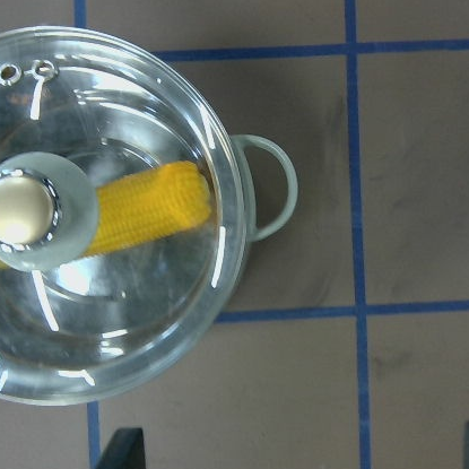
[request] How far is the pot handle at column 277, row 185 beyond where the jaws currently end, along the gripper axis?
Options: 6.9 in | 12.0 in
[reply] 12.0 in
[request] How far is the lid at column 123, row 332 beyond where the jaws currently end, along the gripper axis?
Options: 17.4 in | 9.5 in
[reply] 9.5 in
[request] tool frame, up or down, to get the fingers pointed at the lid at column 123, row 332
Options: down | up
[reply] down
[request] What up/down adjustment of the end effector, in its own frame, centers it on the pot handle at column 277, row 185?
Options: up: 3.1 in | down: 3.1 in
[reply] up: 3.1 in
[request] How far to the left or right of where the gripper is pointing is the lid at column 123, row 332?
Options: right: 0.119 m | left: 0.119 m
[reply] left: 0.119 m
